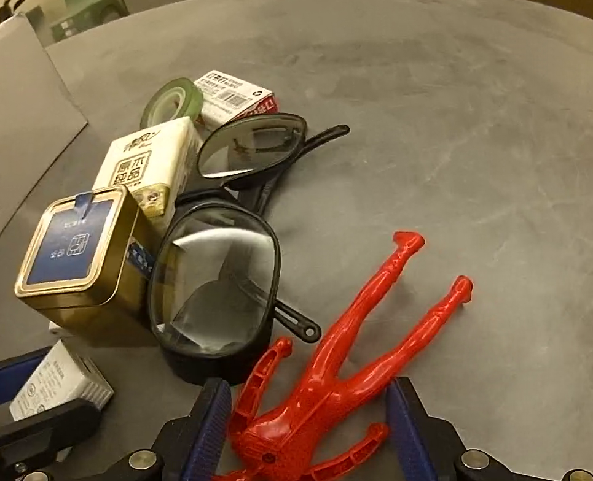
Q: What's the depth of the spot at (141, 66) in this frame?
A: Approximately 0.329 m.
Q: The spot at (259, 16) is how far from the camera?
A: Close to 0.346 m.
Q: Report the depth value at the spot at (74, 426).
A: Estimated at 0.110 m.
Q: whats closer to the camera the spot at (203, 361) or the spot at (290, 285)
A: The spot at (203, 361) is in front.
